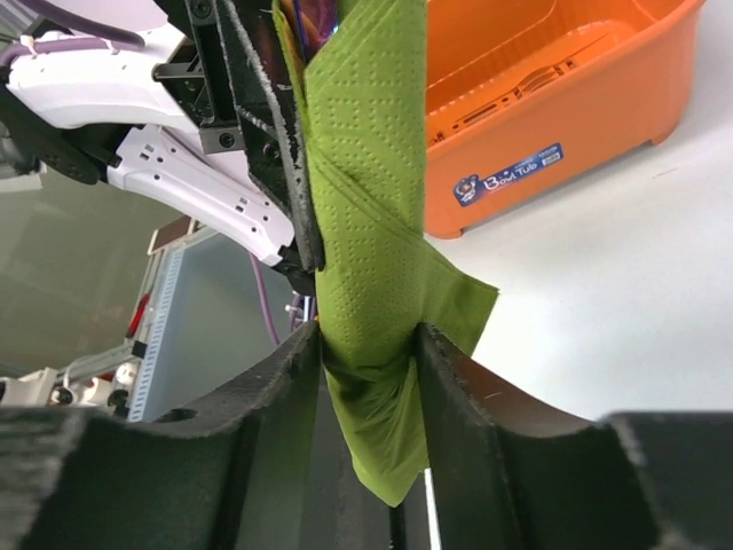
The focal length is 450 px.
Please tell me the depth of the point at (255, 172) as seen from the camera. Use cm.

16.2 centimeters

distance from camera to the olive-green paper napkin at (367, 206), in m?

0.103 meters

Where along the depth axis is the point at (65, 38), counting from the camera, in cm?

34.2 centimeters

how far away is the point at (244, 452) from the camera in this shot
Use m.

0.061 meters

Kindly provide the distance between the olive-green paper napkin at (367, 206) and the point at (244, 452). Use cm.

6.0 centimeters

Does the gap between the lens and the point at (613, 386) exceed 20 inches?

no

